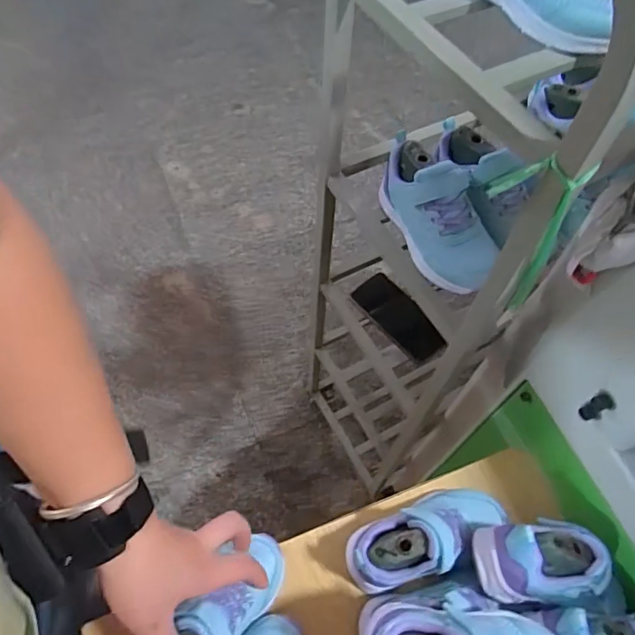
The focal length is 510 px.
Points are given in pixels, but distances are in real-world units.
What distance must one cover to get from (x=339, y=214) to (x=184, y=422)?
31.63 inches

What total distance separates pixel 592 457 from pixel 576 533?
6.7 centimetres

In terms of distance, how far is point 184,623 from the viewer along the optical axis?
15.44 inches

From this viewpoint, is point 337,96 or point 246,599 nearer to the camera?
point 246,599

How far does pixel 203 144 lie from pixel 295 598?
5.765 feet

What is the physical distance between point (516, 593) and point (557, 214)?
0.308 metres

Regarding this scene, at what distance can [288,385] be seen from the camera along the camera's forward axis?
139.7cm

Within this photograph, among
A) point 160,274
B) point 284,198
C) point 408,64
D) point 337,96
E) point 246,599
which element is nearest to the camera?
point 246,599

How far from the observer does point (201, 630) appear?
1.288ft

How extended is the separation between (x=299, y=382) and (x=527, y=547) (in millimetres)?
1024

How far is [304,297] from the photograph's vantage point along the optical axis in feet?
5.055

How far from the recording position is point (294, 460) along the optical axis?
1.304 metres

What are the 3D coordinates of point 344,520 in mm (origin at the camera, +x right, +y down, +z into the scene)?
(28, 205, 513)

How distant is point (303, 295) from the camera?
1543 millimetres

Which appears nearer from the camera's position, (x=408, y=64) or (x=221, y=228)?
(x=221, y=228)

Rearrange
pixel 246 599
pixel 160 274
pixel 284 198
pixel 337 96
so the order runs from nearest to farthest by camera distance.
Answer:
pixel 246 599, pixel 337 96, pixel 160 274, pixel 284 198

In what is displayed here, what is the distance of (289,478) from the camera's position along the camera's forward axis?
1.286 metres

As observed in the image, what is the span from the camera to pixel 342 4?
463 millimetres

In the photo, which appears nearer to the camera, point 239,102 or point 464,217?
point 464,217

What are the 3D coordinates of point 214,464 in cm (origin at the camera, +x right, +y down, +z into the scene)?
(-26.4, 37.5, 129.4)

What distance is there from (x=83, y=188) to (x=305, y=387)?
109.7 cm

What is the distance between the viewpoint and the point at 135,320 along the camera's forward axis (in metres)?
1.530

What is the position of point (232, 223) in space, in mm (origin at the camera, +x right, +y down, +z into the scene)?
(-287, -318, 1704)
